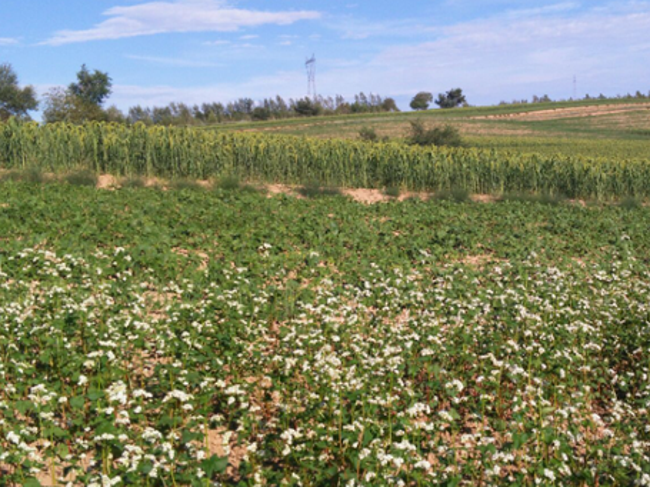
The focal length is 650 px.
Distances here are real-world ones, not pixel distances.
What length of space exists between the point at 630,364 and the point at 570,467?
297cm

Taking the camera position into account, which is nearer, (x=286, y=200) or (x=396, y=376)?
(x=396, y=376)

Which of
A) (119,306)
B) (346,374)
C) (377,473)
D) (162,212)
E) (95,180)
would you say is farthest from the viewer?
(95,180)

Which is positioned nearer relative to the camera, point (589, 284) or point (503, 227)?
point (589, 284)

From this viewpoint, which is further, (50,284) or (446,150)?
(446,150)

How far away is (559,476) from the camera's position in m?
5.03

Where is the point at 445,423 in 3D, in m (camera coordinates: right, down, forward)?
(1.03, 1.54, 5.49)

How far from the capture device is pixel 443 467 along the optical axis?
484cm

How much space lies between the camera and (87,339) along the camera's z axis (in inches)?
271

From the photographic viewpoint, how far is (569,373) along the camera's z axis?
22.6 feet

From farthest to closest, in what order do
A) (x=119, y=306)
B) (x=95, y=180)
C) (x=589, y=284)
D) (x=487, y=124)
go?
(x=487, y=124), (x=95, y=180), (x=589, y=284), (x=119, y=306)

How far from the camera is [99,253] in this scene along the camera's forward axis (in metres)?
10.1

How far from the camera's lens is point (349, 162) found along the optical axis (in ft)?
79.8

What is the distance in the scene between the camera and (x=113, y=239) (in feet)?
37.6

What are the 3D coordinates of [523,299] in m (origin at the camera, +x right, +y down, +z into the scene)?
(2.70, 0.76, 8.66)

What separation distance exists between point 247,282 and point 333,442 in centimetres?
382

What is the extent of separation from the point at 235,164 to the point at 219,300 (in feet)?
55.8

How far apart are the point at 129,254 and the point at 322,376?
5091 millimetres

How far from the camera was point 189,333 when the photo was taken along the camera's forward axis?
6.70 metres

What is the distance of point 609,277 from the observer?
10366 mm

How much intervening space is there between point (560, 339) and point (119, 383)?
4927 millimetres

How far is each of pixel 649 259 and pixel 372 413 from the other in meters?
9.58

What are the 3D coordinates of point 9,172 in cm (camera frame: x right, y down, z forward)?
(-1023, -232, 2147)
